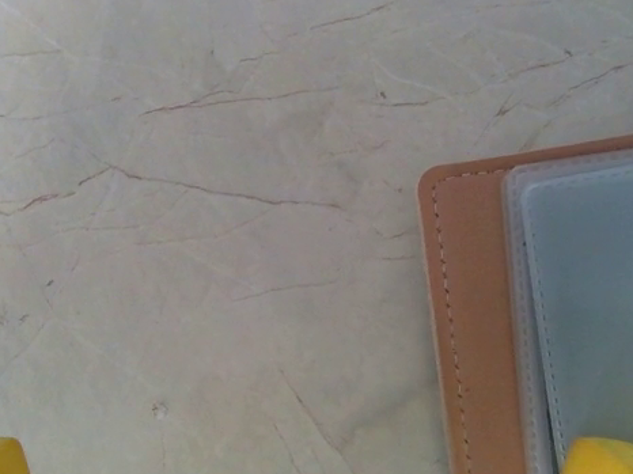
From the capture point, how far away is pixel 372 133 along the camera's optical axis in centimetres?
11.8

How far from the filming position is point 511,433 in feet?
0.339

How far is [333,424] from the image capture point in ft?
0.368

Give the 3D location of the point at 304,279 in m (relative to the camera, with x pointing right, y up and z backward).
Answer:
(-0.003, -0.009, -0.117)

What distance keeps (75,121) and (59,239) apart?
31 millimetres

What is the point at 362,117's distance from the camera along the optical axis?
0.391 feet

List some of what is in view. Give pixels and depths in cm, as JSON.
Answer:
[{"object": "table", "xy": [136, 212], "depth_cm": 12.9}]

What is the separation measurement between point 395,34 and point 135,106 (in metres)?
0.065

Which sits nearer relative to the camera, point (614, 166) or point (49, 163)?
point (614, 166)

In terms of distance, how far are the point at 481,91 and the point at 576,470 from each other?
74 mm

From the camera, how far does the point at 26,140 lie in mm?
139

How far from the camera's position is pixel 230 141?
126 millimetres

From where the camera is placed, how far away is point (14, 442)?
86 millimetres

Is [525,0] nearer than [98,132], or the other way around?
[525,0]

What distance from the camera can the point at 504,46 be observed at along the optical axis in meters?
0.114

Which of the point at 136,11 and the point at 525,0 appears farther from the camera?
the point at 136,11

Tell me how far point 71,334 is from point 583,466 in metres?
0.114

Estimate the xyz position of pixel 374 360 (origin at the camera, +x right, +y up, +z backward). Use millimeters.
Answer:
(12, -26, -112)
